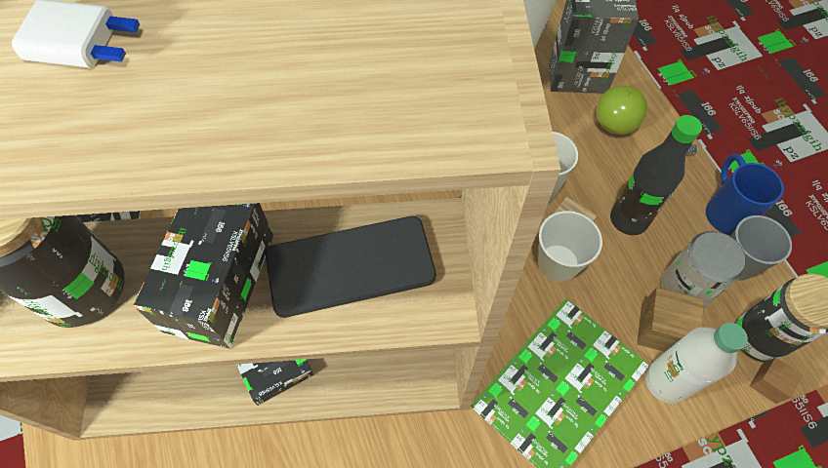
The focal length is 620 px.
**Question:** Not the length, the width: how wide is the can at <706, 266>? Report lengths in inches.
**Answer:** 3.8

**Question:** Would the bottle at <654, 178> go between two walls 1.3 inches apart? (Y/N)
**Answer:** N

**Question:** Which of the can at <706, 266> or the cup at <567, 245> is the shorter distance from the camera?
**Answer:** can

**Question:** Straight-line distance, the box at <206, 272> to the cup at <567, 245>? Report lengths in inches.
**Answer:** 22.4

